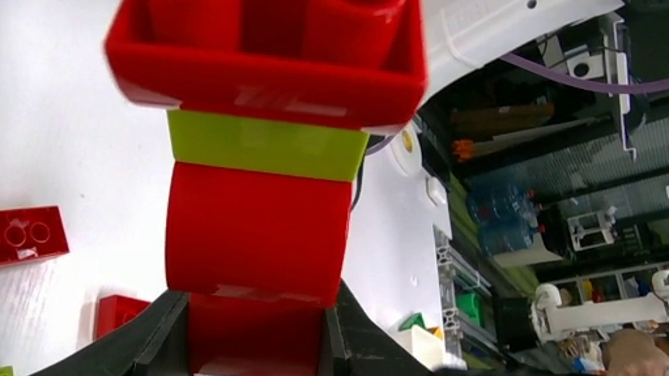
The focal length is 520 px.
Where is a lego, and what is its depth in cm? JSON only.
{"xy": [25, 235], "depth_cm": 30.7}
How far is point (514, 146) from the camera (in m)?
4.146
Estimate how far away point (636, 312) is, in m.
0.940
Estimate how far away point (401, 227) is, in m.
0.832
